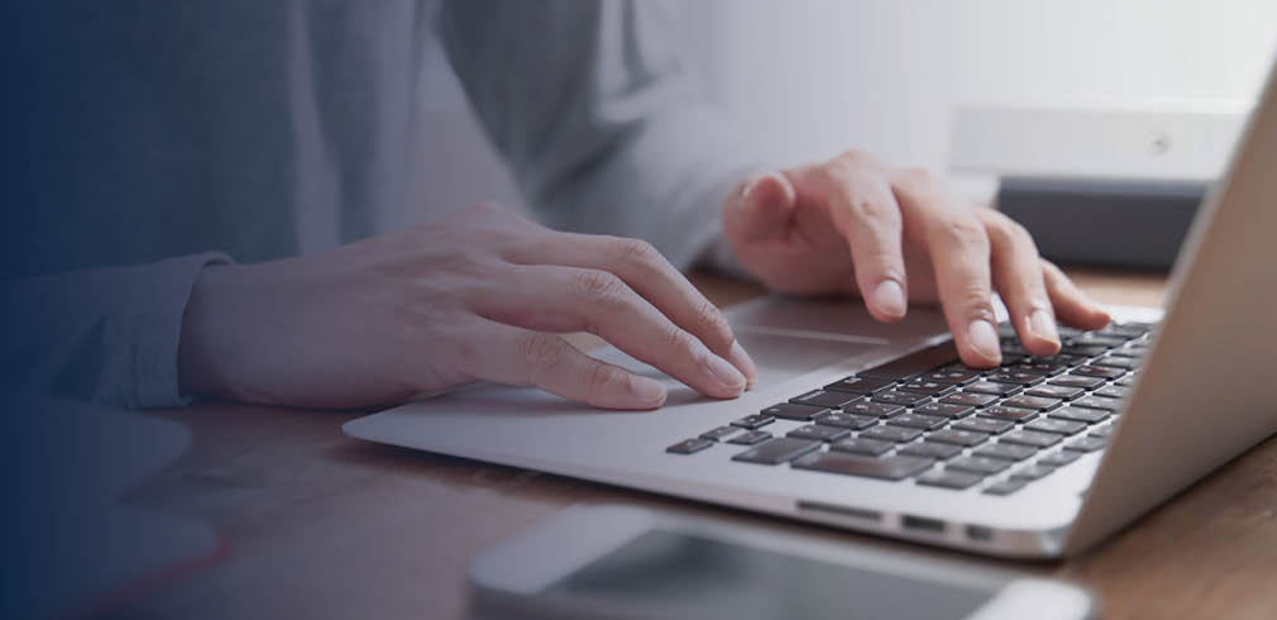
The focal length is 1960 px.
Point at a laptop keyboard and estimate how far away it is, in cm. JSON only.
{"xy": [948, 414], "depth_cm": 68.4}
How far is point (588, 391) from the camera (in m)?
0.712
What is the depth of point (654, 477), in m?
0.629
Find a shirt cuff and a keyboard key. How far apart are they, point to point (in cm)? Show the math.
Shirt cuff: at (161, 332), depth: about 74.7 cm
Keyboard key: at (864, 465), depth: about 62.4 cm
Offset in the image plane: about 25.7 cm
Depth offset = 74.7 - 62.4 = 12.3 cm
Total distance = sqrt(offset in the image plane^2 + depth offset^2) = sqrt(25.7^2 + 12.3^2) = 28.5 cm
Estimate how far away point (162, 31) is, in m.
0.936
